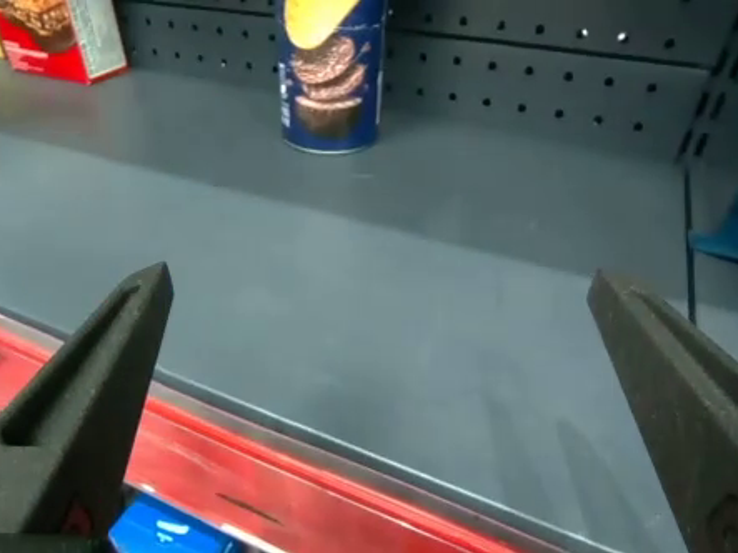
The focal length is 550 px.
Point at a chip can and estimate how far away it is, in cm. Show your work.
Location: (334, 75)
Endpoints: (280, 76), (382, 76)
Size in the image = 382 - 280 = 102 px
Real size ≈ 6.7 cm
Depth = focal length · real size / size in the image = 550 · 6.7 / 102 = 36.1 cm
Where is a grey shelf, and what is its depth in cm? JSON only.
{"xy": [482, 350], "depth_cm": 23.1}
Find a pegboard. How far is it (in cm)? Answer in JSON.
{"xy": [565, 42], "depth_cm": 37.1}
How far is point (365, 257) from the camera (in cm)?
27.9
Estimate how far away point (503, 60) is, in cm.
38.4
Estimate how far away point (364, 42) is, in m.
0.342
